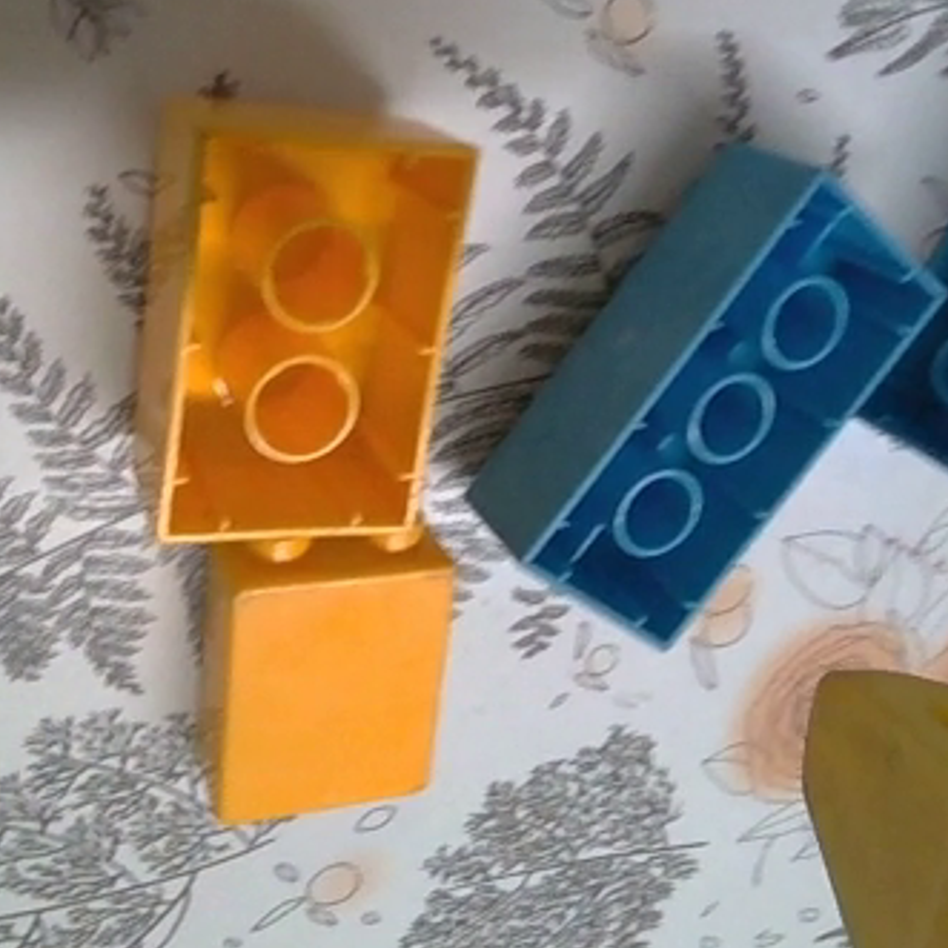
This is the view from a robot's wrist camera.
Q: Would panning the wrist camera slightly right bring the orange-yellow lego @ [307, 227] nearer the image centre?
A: No
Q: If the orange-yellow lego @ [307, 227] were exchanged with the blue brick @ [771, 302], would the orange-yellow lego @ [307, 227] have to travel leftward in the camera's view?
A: No
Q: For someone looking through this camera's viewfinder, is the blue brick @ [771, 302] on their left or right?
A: Right
